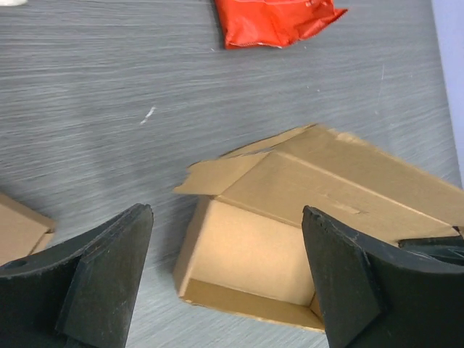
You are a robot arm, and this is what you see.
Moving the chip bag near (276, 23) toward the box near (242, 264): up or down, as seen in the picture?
down

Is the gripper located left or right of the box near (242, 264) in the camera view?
left

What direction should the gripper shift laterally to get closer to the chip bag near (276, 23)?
right

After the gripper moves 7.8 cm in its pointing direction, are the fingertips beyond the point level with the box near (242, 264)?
Yes.

